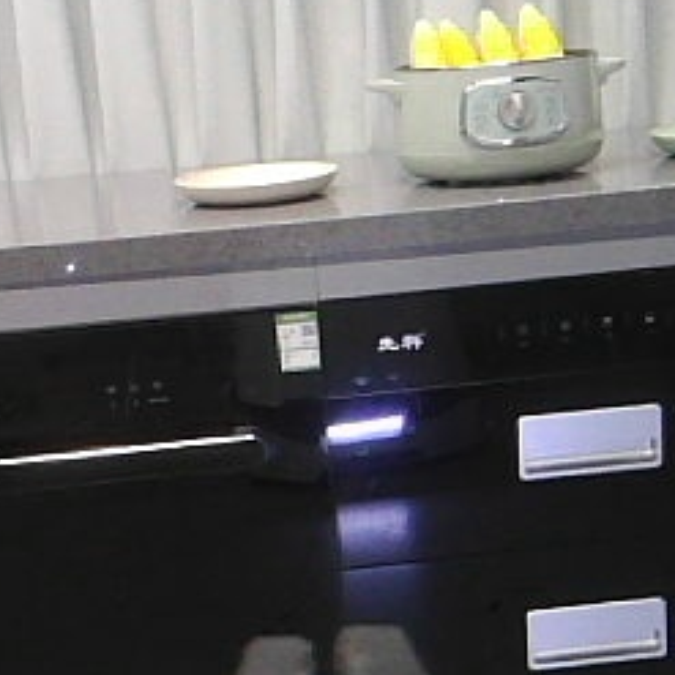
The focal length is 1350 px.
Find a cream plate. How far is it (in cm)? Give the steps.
Position in the image: (274, 181)
Endpoints: (176, 183), (329, 183)
Size in pixels = 329 − 176 = 153 px
Actual size ≈ 18.2 cm
Distance = focal length × actual size ÷ size in pixels = 1350 × 18.2 ÷ 153 = 160.6 cm
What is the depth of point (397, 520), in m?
1.506
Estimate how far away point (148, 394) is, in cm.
144.5
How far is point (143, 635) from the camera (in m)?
1.513
